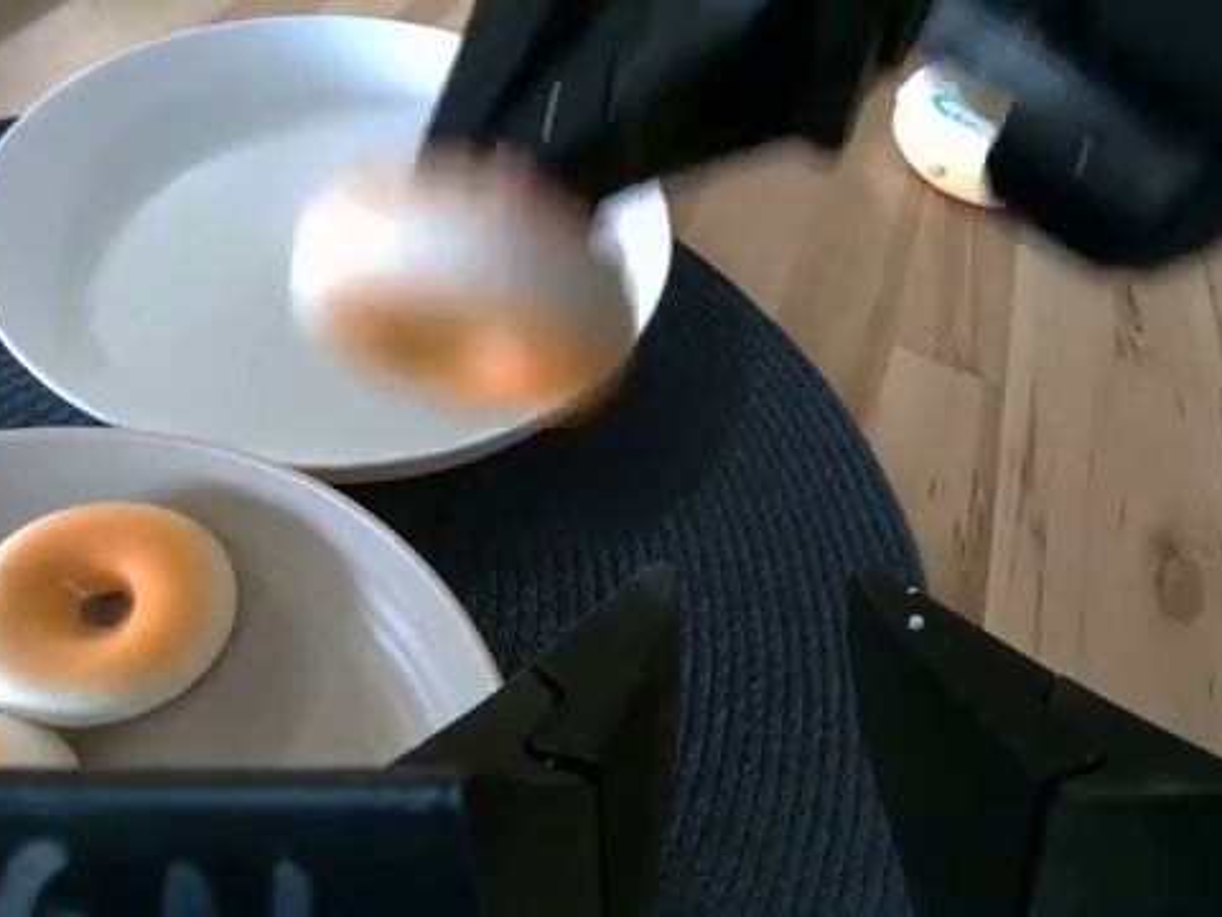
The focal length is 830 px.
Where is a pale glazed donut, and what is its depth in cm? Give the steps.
Pixel: (98, 602)
Edges: (95, 505), (95, 724)
Apparent span = 724 - 505 = 219 px
Physical span ≈ 4.7 cm
Depth = focal length · physical span / apparent span = 830 · 4.7 / 219 = 17.8 cm
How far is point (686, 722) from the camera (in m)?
0.209
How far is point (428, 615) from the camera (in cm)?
18.7
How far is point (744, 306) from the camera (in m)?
0.293
